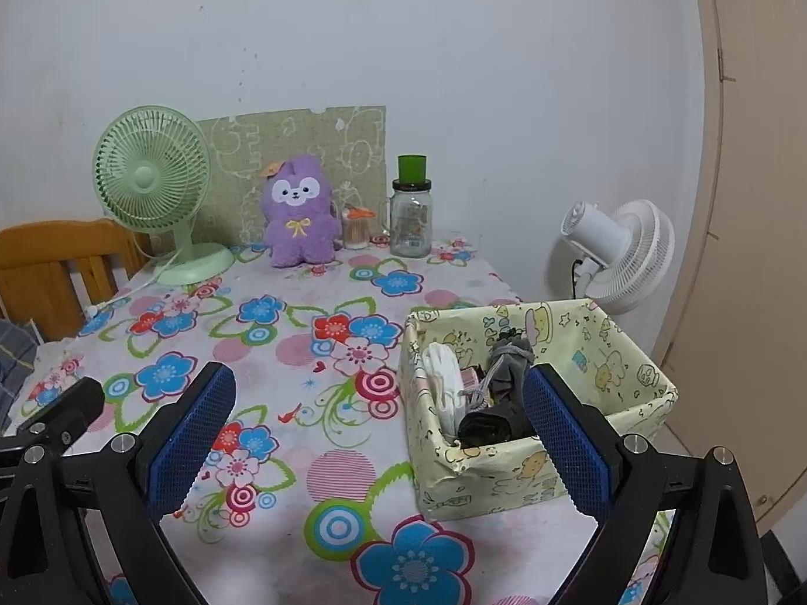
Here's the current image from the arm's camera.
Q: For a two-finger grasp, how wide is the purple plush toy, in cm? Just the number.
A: 12.7
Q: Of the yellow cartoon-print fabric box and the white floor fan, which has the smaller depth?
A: yellow cartoon-print fabric box
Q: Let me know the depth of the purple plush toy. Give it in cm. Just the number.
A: 63.6
